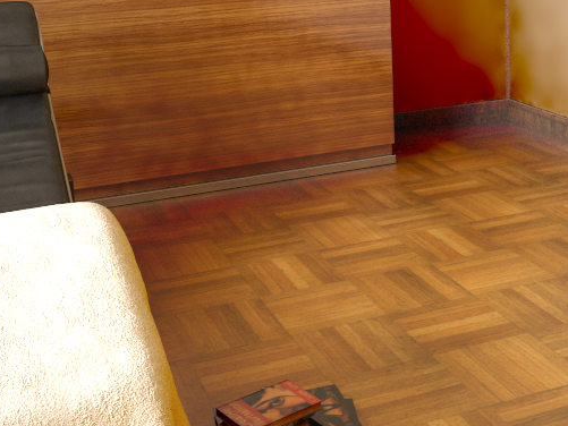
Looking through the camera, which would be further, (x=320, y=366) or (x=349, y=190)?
(x=349, y=190)

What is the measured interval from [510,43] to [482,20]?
0.58ft

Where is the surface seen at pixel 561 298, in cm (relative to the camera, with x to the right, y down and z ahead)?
(73, 23, 265)

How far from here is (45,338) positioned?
1637mm

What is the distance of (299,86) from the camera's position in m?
3.74

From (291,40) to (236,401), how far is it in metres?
1.87

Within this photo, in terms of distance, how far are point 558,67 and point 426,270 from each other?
1.63 m

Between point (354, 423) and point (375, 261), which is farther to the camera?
point (375, 261)

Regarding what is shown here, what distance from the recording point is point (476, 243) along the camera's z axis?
308 centimetres

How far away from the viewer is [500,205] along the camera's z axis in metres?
3.40

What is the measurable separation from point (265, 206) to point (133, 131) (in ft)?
1.77

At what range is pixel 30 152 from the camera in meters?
2.62

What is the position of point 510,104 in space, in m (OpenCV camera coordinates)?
(1.04, -0.49, 4.54)

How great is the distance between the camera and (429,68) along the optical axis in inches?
173

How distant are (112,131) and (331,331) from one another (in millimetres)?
1363

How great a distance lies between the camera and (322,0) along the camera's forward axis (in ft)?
12.1

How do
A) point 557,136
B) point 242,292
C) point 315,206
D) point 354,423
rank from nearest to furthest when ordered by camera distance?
point 354,423 → point 242,292 → point 315,206 → point 557,136

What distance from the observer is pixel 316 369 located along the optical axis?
238cm

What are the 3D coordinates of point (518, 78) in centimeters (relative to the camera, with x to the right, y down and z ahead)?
(106, -60, 445)

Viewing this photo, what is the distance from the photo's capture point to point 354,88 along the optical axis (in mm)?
3816

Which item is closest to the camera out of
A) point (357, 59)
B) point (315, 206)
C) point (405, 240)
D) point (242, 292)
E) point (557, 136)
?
point (242, 292)

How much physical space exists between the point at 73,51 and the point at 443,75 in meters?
1.73

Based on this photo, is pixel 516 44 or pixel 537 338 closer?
pixel 537 338
